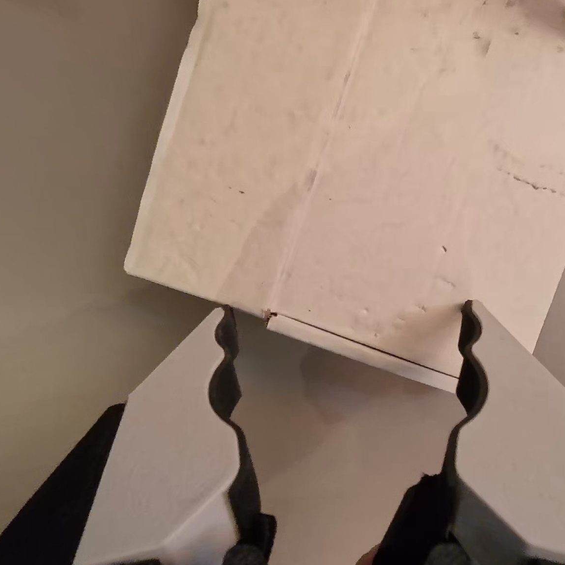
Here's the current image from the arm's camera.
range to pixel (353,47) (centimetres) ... 14
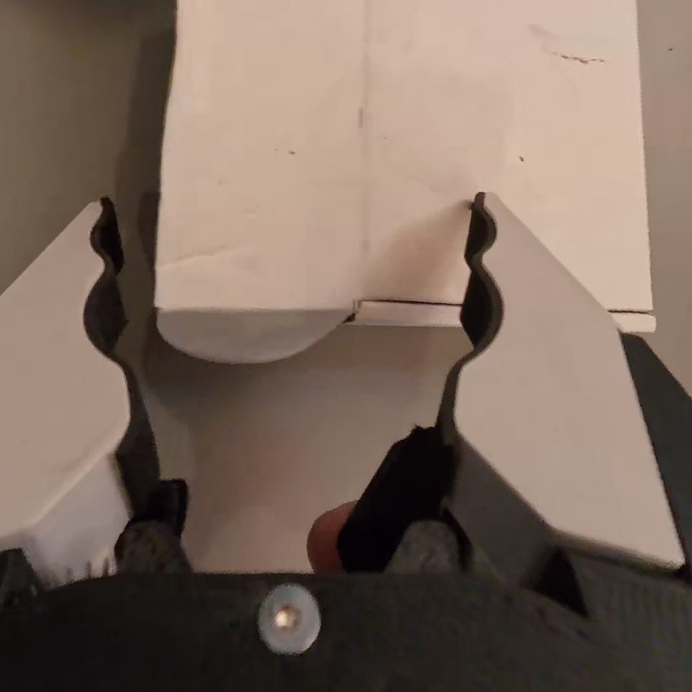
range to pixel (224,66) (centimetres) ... 11
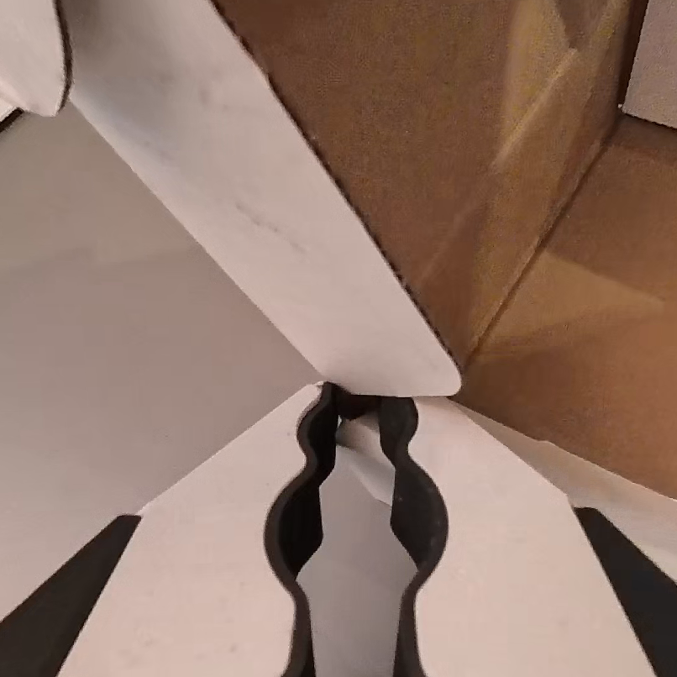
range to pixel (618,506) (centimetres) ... 13
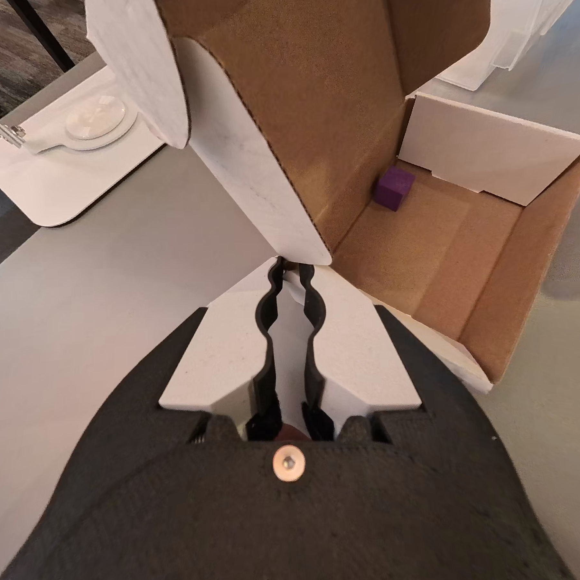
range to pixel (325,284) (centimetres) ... 11
